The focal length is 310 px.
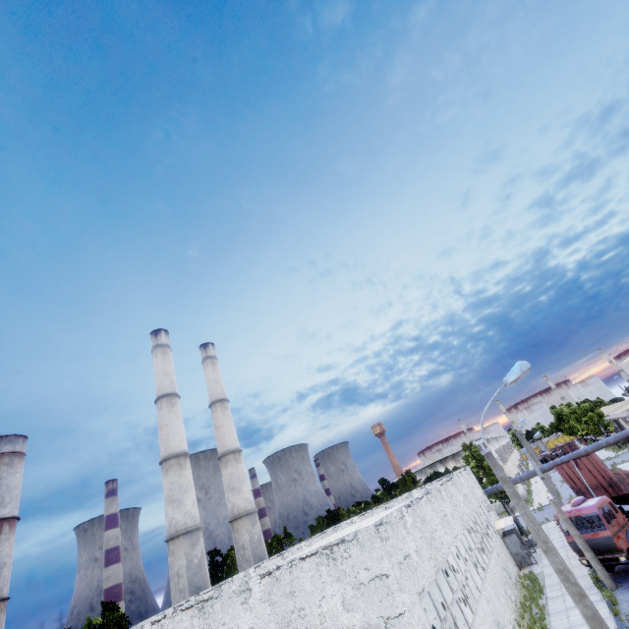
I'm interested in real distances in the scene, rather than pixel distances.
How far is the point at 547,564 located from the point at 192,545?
28.0 metres

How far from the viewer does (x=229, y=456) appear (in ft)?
112

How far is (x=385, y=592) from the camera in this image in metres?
11.5

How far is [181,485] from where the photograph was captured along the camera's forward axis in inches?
1084

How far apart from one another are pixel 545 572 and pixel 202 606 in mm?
24491

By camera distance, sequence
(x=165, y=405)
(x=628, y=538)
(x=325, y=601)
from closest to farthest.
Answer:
(x=325, y=601) < (x=628, y=538) < (x=165, y=405)

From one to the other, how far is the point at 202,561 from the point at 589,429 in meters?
67.4

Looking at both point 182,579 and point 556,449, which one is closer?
point 182,579

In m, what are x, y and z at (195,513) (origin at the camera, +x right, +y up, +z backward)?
(-10.20, -17.01, -26.88)

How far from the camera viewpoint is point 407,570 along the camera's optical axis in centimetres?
1242

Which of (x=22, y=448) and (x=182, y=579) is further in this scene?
(x=22, y=448)

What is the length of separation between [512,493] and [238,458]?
31.1 metres

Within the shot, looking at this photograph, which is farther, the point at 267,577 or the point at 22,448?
the point at 22,448

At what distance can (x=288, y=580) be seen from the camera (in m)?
13.5

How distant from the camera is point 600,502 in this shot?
63.1 ft

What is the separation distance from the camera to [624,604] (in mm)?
16047

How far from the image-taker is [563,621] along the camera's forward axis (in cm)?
1692

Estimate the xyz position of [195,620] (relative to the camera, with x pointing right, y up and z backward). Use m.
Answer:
(-5.82, -14.91, -15.32)

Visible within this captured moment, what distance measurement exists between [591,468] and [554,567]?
1969cm

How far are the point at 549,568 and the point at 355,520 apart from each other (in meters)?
19.7

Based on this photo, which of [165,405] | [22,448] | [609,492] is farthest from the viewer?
[22,448]

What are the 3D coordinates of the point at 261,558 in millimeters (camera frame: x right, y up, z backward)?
(-4901, -22763, -29312)

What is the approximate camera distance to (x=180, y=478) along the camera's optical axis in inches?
1096
